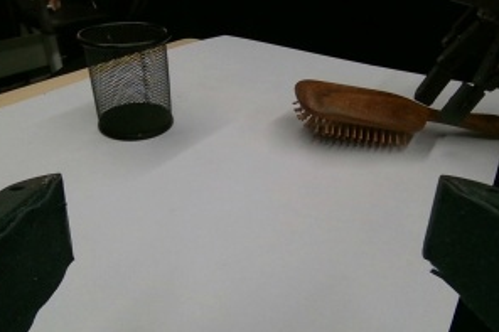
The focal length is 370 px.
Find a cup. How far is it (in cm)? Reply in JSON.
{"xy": [140, 53], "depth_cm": 33.5}
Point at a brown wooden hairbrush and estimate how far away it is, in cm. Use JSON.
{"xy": [354, 115], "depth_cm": 35.3}
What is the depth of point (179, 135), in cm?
39.4
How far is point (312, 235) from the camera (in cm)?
27.4
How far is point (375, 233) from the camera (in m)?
0.277
